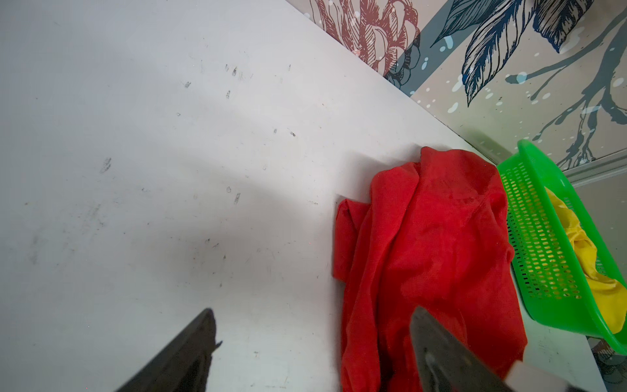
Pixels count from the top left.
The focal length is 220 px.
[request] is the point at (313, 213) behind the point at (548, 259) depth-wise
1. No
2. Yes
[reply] 1
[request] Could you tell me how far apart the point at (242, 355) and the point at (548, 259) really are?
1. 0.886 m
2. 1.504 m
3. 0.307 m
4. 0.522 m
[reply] 4
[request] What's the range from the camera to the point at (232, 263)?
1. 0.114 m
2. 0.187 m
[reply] 2
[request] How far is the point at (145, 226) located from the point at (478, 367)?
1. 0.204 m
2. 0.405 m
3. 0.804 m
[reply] 1
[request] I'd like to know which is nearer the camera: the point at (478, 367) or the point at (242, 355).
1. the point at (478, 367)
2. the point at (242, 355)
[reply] 1
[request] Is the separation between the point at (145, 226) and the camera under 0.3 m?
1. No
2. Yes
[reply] 2
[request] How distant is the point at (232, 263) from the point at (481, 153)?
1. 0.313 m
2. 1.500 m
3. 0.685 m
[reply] 3
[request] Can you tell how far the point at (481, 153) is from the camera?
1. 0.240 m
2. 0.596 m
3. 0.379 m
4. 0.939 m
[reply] 2
